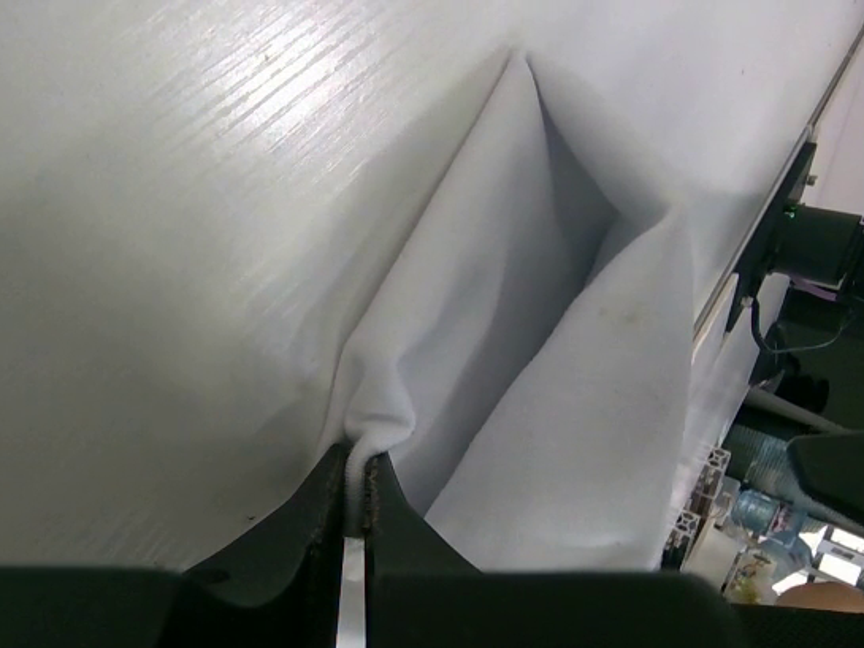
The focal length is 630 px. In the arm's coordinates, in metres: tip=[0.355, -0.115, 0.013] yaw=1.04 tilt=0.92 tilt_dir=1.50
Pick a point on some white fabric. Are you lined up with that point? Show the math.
White fabric: at (550, 205)
Where the gripper would land if it went straight down: (334, 444)
Error right in the picture ≈ 0.086 m
Error up in the picture ≈ 0.043 m
Picture right, in the arm's axes = (cos(yaw), sin(yaw)) = (cos(1.04), sin(1.04)) = (0.506, 0.862)
Picture up, in the arm's axes = (-sin(yaw), cos(yaw)) = (-0.862, 0.506)
Move = error right × picture right + error up × picture up = 0.086 × (0.506, 0.862) + 0.043 × (-0.862, 0.506) = (0.006, 0.096) m
Goal = tip + move = (0.355, -0.115) + (0.006, 0.096) = (0.361, -0.019) m
Distance to move = √(0.006² + 0.096²) = 0.096 m
Lined up (within 0.02 m)? 0.096 ≥ 0.02, so no
